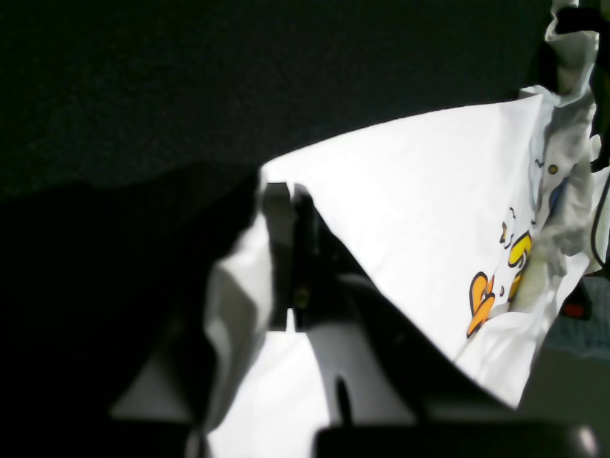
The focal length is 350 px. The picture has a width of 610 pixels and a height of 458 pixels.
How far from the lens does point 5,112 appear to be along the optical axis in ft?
0.227

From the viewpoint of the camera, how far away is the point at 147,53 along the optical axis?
0.088 m

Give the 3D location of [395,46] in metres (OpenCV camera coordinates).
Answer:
(0.042, -0.085, 0.166)

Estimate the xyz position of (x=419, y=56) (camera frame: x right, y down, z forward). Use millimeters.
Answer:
(57, -87, 181)

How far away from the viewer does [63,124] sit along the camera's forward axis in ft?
0.252

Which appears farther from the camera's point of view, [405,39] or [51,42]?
[405,39]

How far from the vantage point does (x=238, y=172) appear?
11.4 cm

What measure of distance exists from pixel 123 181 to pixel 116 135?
1.2cm

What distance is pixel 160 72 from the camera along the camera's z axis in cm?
9.1

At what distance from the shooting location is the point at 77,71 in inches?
3.06

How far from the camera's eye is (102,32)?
8.0cm

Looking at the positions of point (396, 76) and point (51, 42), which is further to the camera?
point (396, 76)

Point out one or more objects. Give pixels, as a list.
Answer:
- t-shirt (419, 210)

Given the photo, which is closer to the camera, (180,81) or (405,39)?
(180,81)

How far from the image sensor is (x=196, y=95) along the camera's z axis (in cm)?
10.0

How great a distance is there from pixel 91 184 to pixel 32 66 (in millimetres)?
28

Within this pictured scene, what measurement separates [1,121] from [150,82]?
36 mm
